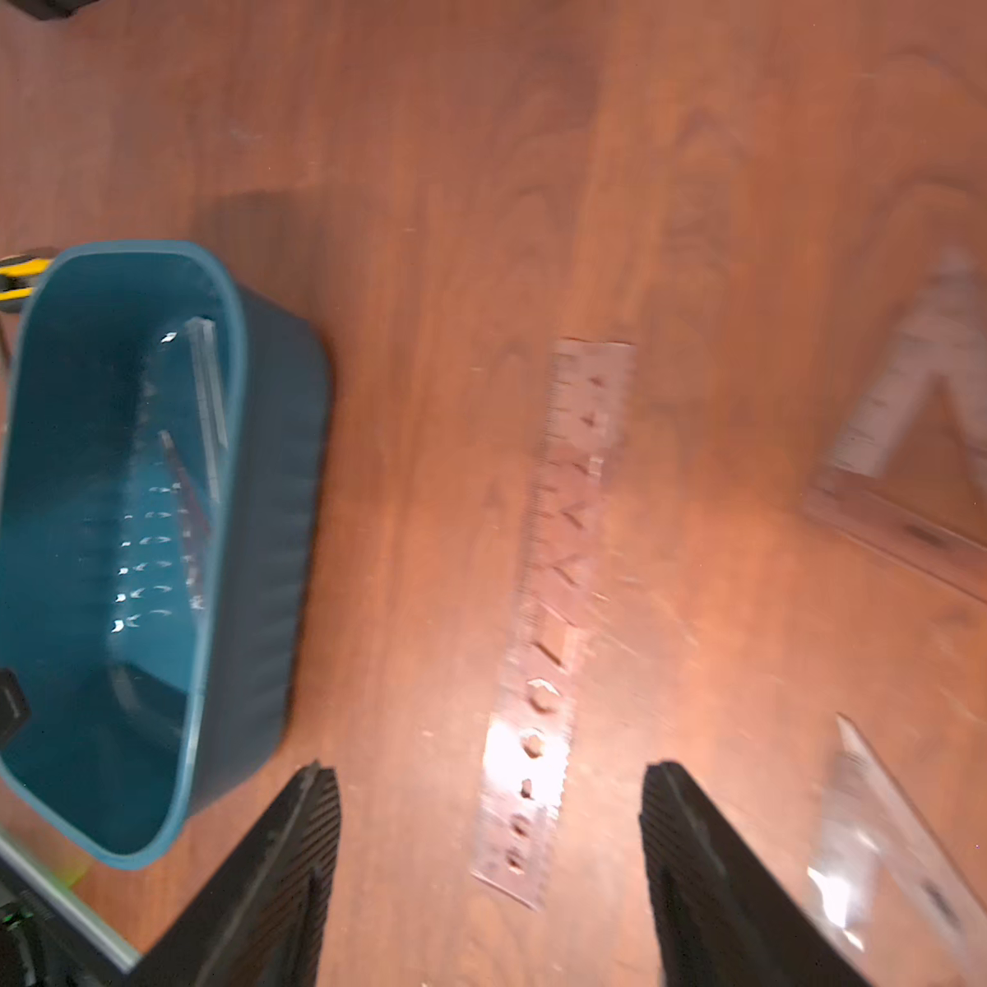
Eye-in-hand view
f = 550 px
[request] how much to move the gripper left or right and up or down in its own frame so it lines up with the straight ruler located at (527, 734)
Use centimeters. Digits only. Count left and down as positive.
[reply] [-1.0, 9.3]
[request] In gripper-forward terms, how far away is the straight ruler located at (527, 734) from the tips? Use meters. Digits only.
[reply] 0.094
